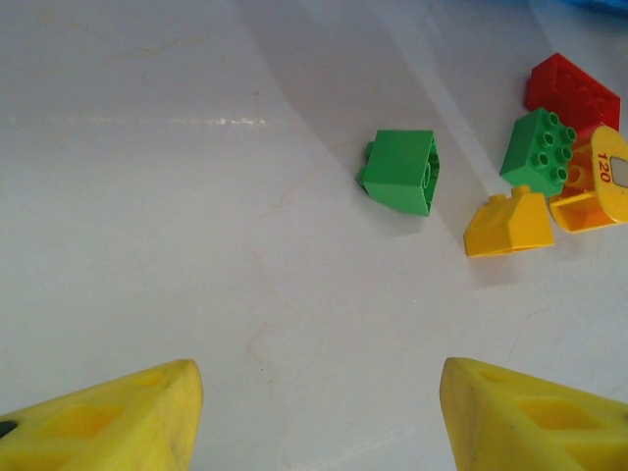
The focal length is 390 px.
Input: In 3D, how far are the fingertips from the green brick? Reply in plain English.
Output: Around 117 millimeters to the green brick.
